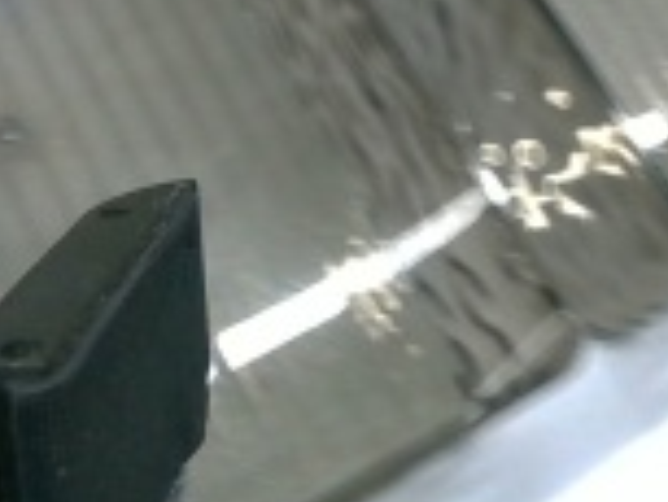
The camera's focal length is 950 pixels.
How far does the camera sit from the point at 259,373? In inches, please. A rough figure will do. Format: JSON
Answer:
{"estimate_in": 9}
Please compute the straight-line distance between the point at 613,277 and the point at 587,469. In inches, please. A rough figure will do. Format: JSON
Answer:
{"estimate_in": 2}
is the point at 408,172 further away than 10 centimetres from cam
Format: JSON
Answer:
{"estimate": true}
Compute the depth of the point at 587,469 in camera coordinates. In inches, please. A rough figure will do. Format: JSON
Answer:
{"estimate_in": 9}
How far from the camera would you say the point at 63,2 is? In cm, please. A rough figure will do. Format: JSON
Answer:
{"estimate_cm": 27}
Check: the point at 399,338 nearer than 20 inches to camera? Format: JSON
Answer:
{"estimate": true}
